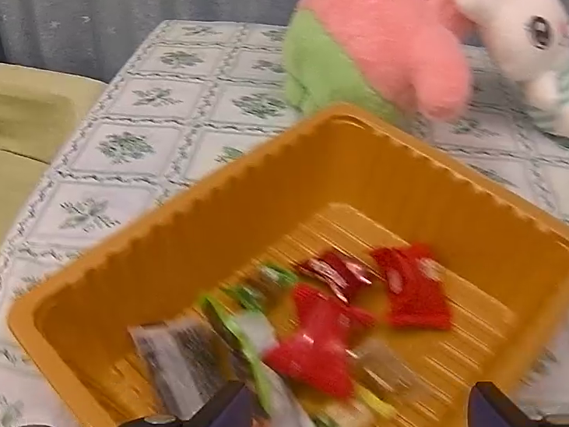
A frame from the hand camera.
Prompt: To be horizontally centred in the wrist-camera photo, does the white bunny plush near (x=525, y=27) need to move right or left? Format: JSON
Response: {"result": "left"}

Prompt: Keeping the orange tray near (x=347, y=181) where it is, which way must the white bunny plush near (x=525, y=27) be moved to reach it, right or left? Format: JSON
Response: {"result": "left"}

Prompt: To bring the red wrapper near (x=412, y=273) over to the white bunny plush near (x=525, y=27), does the robot need to move it down or up in the image? Format: JSON
Response: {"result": "up"}

Prompt: Quick one: in the image, is the white bunny plush near (x=525, y=27) right of the red wrapper near (x=412, y=273) or left of it? Format: JSON
Response: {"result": "right"}

Prompt: Is the red wrapper near (x=412, y=273) narrow enough to be grasped by fingers that can open only to 1 cm? Format: JSON
Response: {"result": false}

Prompt: with the white bunny plush near (x=525, y=27) as reference, is the orange tray near (x=347, y=181) up or down in the image
Format: JSON
Response: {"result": "down"}

